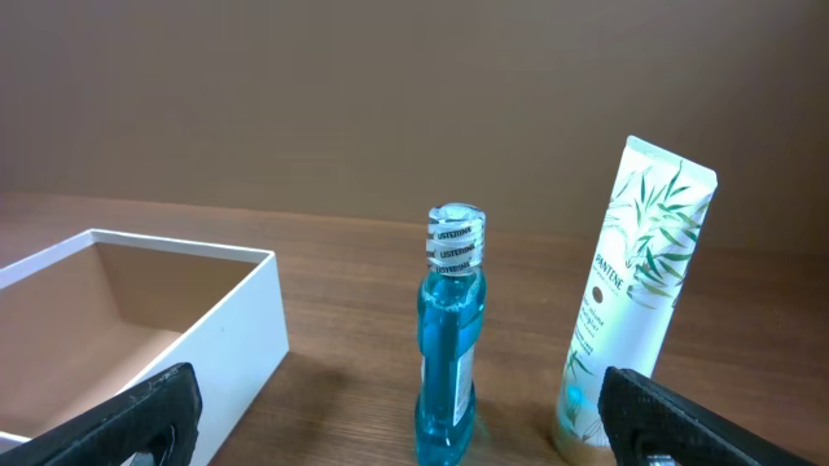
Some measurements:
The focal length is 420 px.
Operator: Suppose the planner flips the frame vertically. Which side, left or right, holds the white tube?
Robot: right
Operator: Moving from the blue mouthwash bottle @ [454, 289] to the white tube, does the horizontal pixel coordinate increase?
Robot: yes
